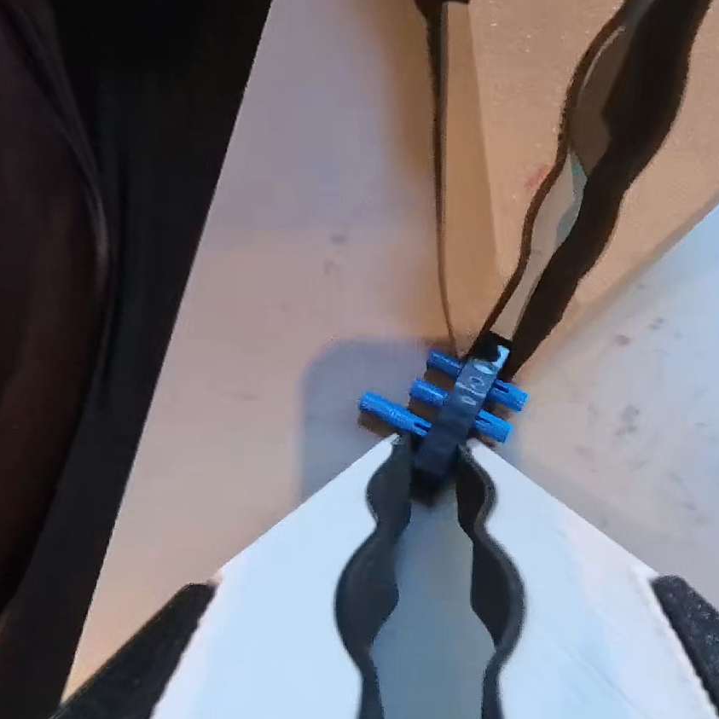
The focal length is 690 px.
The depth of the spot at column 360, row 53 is 0.192 m.
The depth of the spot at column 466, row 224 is 0.138 m.
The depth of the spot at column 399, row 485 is 0.128 m.
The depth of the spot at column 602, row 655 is 0.075 m.
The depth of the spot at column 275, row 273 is 0.171 m.
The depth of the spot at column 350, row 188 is 0.179 m.
